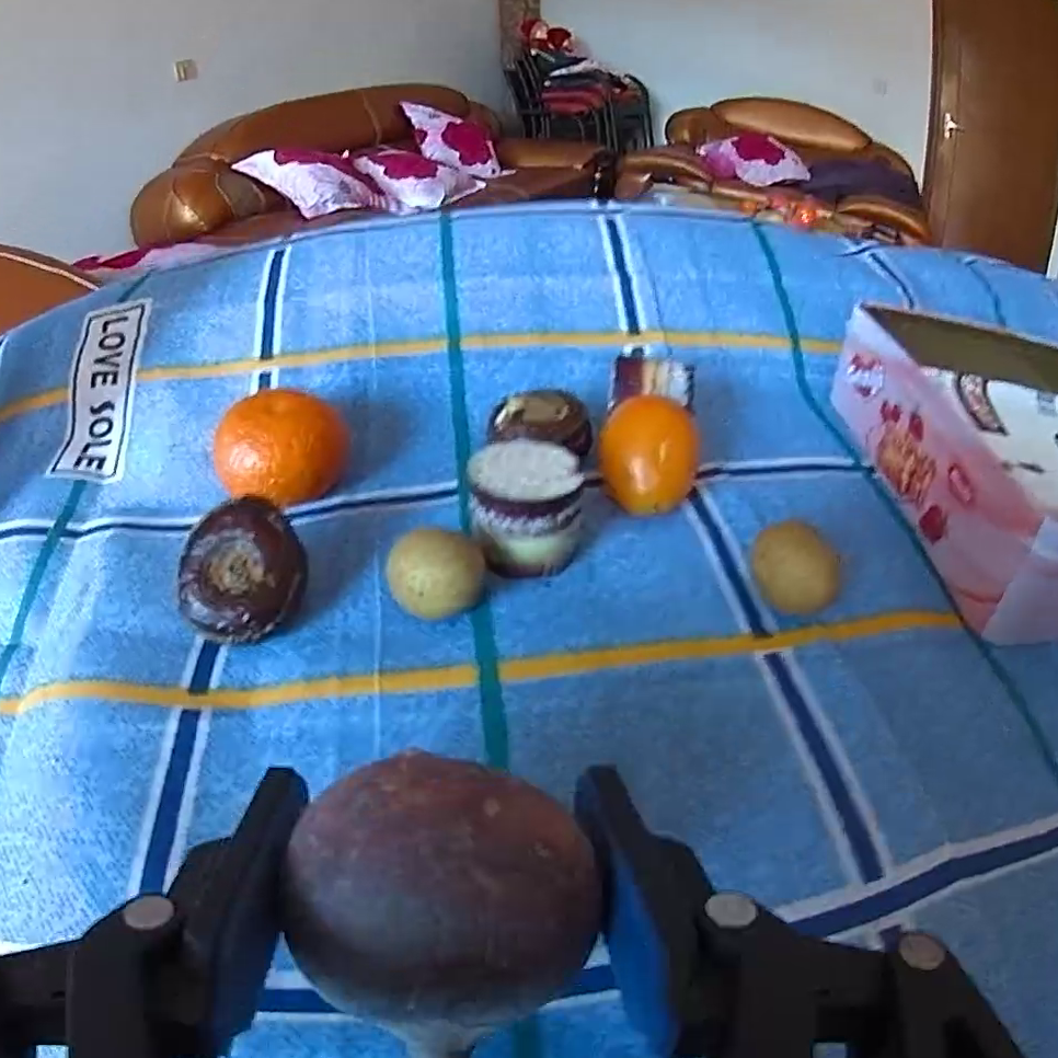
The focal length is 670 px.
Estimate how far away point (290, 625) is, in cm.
19.1
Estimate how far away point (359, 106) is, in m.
2.239
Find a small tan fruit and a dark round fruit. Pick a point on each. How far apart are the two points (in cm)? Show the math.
Small tan fruit: pixel (432, 568), depth ≈ 17.6 cm
Dark round fruit: pixel (242, 568), depth ≈ 17.9 cm
Gap in the image plane ≈ 5.2 cm
Depth gap = 17.9 - 17.6 = 0.3 cm
Distance = √(gap in the image plane² + depth gap²) = √(5.2² + 0.3²) = 5.2 cm
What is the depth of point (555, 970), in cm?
7.9
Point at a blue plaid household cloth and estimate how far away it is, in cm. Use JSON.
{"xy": [851, 766], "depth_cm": 13.5}
